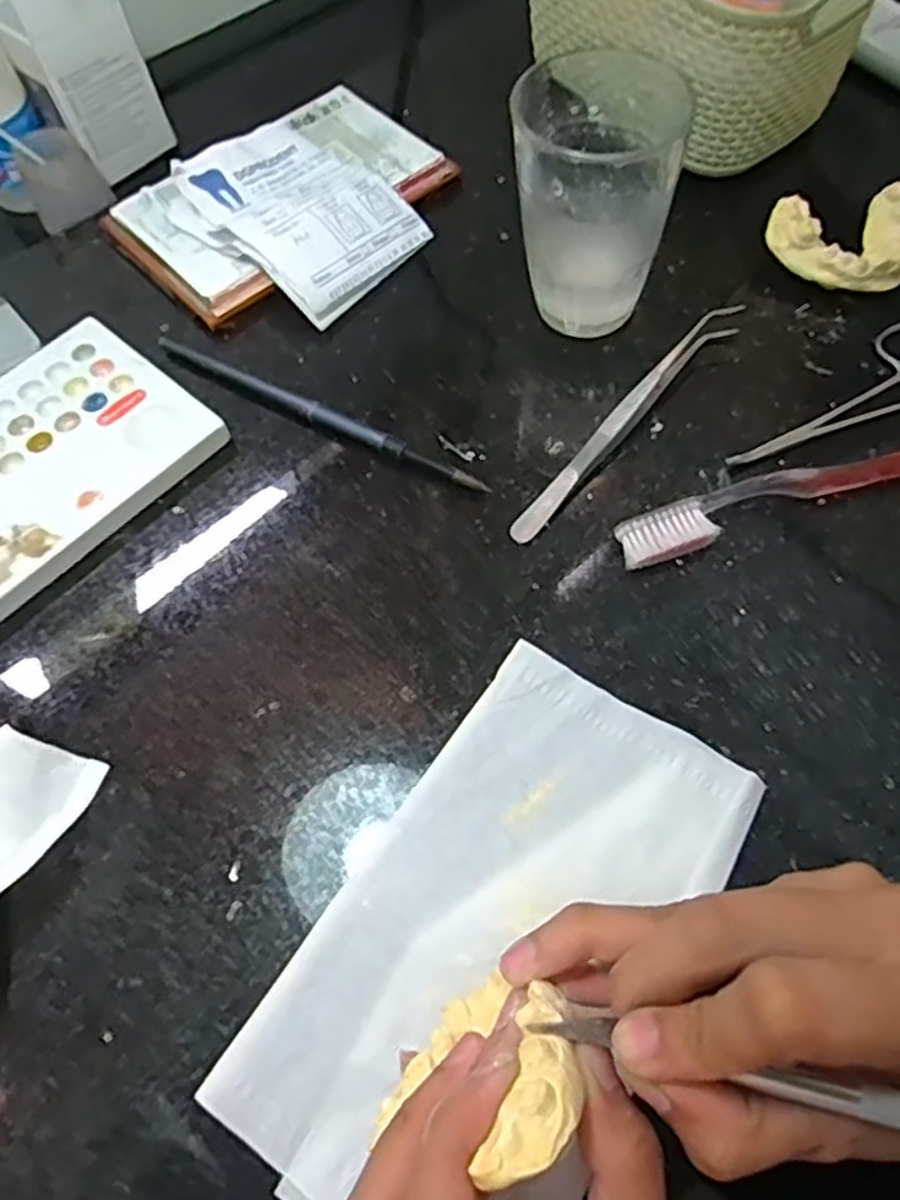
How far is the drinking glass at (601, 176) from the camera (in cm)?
33.1
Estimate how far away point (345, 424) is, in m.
0.33
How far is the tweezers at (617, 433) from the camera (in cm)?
33.2
